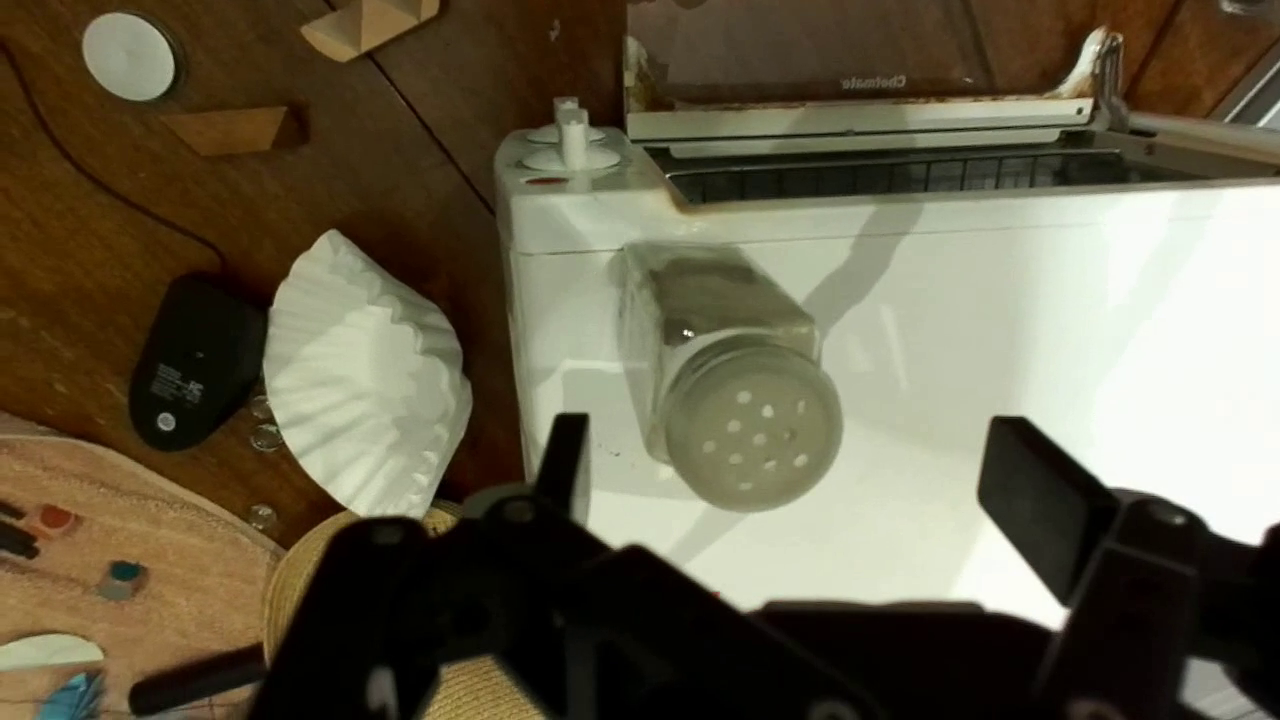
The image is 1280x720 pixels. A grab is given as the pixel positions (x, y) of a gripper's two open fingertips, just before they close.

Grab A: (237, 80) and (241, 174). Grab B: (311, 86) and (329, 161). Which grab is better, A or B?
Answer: A

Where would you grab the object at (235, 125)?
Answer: [[229, 86], [251, 169]]

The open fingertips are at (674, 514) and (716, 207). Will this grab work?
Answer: Yes

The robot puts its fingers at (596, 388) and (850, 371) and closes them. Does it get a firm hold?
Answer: Yes

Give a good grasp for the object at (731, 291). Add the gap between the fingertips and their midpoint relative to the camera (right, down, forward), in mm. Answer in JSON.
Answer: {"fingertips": [[603, 375], [843, 376]], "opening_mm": 63, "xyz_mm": [21, 3, 188]}

